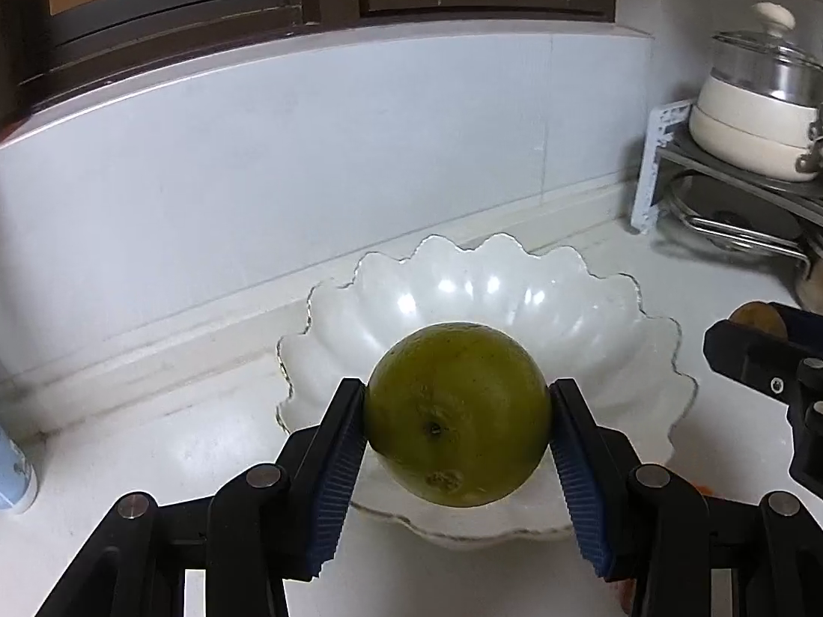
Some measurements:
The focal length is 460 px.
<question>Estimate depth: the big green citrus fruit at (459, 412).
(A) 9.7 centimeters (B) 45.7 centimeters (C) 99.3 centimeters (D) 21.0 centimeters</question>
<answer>(A)</answer>
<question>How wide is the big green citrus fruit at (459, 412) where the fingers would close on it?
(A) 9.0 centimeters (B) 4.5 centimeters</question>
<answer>(B)</answer>
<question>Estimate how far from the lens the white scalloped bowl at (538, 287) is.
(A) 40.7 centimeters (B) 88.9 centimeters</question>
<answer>(A)</answer>
